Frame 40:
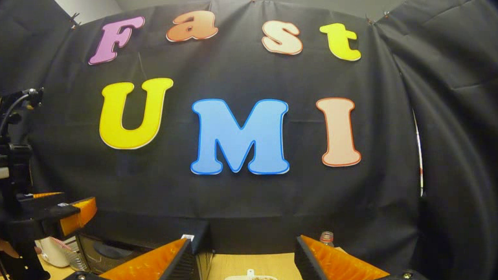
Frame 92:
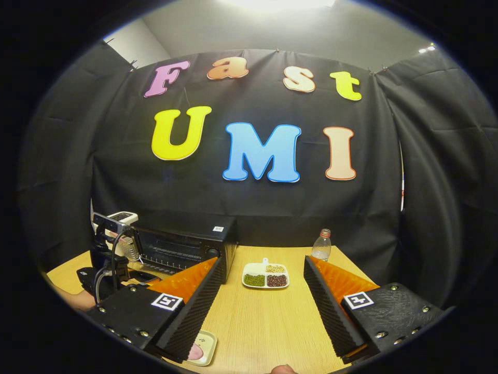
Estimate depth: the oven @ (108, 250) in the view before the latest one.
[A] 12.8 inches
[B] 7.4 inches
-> A
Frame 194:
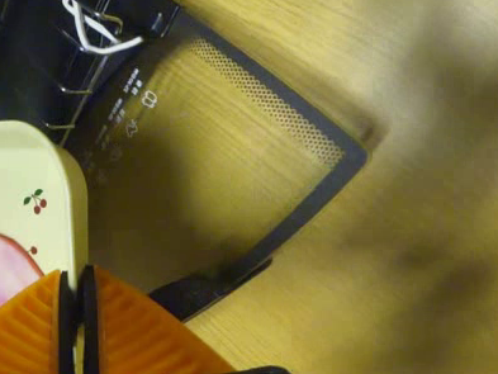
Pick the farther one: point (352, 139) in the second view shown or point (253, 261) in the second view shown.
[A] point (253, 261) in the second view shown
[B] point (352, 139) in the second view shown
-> B
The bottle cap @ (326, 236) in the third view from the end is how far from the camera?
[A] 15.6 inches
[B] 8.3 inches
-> A
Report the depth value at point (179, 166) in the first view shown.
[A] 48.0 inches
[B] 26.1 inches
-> B
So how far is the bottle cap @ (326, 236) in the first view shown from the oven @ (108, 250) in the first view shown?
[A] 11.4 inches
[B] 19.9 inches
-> B
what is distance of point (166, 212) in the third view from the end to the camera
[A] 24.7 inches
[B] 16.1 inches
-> A
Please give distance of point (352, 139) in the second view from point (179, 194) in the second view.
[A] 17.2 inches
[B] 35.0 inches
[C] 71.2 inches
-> B
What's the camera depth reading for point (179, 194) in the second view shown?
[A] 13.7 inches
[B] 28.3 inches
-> B
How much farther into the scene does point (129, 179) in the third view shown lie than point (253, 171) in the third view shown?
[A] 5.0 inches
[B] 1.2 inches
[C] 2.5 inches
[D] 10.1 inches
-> B
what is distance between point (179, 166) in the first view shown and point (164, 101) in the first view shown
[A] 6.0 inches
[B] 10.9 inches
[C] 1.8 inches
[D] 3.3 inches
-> B
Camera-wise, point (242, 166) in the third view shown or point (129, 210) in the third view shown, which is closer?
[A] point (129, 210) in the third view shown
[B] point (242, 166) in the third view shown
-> B
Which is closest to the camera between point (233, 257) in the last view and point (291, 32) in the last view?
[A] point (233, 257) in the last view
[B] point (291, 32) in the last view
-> B
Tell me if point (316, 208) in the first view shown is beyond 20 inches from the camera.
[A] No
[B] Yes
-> B
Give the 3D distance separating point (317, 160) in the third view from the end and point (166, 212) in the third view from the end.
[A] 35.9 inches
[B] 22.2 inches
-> B
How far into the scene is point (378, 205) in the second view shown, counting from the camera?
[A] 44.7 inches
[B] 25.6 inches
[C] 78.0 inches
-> B
